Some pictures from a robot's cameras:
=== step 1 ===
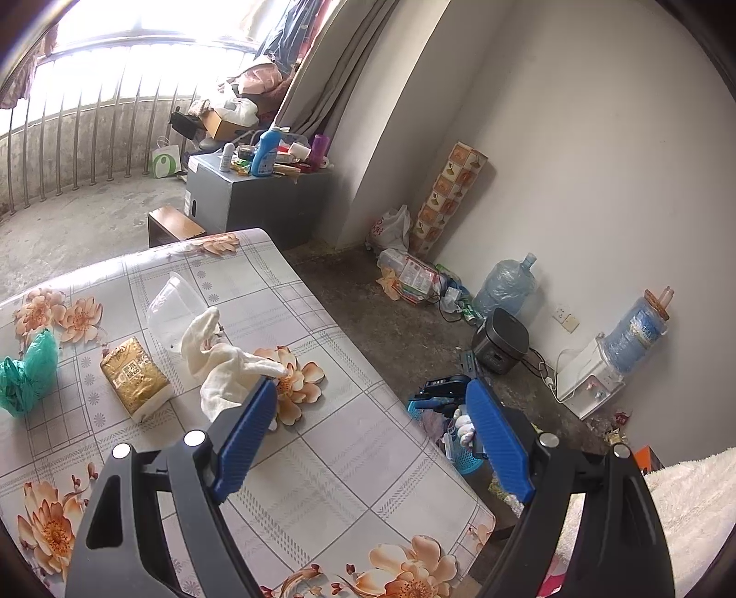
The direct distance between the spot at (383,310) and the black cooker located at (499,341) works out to 533 mm.
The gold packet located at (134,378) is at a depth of 188 mm.
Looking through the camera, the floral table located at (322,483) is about 228 mm away.
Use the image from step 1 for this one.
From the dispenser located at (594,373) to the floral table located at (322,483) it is 1544 mm.
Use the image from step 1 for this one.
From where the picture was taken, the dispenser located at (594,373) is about 1124 mm away.
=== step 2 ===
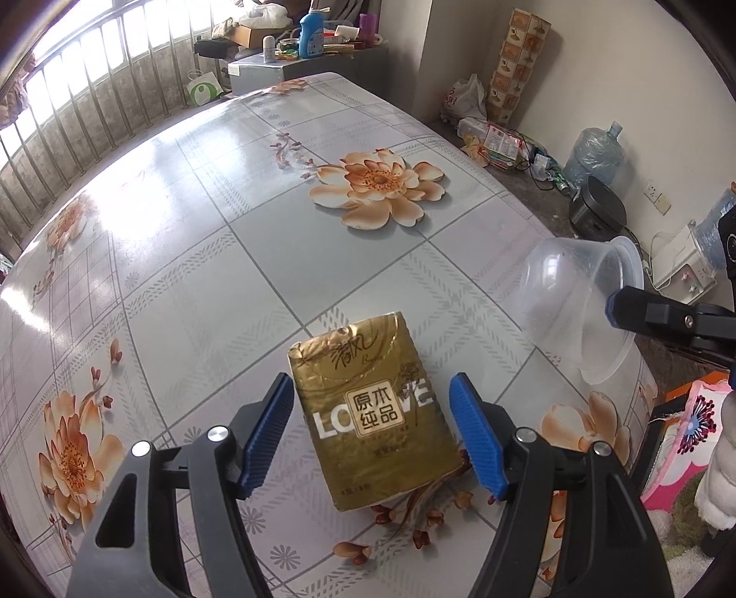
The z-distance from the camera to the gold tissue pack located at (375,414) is 104 mm.
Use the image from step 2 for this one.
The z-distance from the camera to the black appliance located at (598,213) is 776 mm.
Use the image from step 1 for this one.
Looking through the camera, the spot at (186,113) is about 1073 mm away.
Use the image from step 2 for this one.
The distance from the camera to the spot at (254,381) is 132 mm.
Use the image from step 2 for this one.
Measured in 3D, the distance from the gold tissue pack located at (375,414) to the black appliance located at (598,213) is 1187 mm.
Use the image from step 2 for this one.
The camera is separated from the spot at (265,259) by 166 mm.
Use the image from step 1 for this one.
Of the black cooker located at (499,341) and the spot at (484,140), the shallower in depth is the black cooker located at (499,341).
